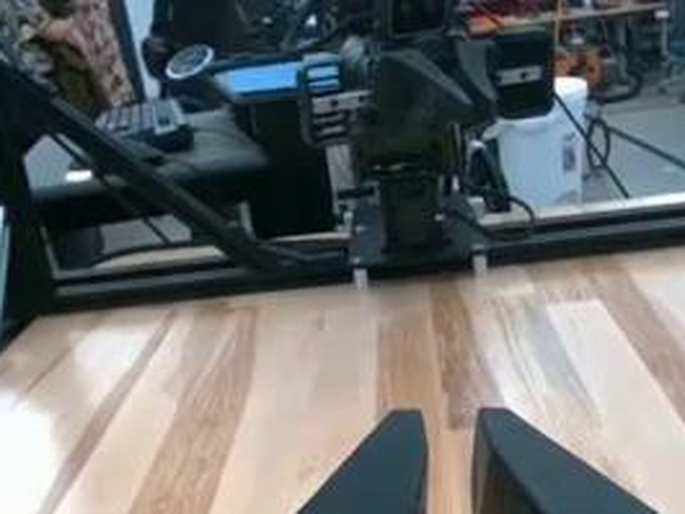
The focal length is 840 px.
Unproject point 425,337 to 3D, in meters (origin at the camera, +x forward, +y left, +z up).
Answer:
(0.628, -0.063, -0.061)

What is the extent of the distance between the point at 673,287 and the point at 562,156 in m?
3.223

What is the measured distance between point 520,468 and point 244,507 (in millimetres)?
379

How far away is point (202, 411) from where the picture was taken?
553mm

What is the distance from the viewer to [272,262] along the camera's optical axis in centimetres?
77.1

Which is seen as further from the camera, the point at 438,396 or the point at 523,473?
the point at 438,396

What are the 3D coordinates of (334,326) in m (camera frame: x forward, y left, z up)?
(0.668, 0.006, -0.057)

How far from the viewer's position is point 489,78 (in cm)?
59.6

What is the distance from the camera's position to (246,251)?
76.9 cm

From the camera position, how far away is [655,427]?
459mm

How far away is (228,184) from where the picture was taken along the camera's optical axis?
1.111m

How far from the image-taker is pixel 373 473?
8.3 centimetres

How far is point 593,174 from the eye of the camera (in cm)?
419.6

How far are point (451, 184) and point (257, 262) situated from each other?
0.699 ft

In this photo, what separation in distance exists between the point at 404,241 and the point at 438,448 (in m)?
0.322

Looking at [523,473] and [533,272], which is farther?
[533,272]

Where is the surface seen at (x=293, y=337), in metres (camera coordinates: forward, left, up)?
(0.662, 0.038, -0.064)

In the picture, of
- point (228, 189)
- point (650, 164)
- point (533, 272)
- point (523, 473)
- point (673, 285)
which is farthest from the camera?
point (650, 164)

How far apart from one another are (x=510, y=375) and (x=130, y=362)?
29.6cm

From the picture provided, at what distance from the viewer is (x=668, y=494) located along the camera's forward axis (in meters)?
0.398

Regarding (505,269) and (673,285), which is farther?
(505,269)

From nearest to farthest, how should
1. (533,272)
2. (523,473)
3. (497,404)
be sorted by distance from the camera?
1. (523,473)
2. (497,404)
3. (533,272)

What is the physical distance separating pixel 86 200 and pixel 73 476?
609 mm
